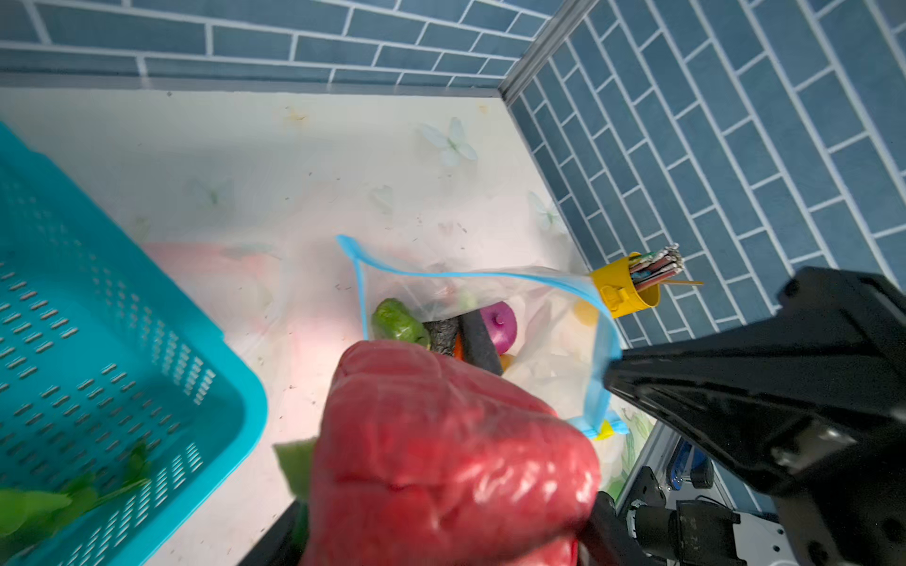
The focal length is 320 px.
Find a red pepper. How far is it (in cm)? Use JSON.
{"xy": [441, 456], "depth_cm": 6.0}
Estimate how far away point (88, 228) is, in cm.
18.6
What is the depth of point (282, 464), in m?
0.08
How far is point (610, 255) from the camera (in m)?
0.70
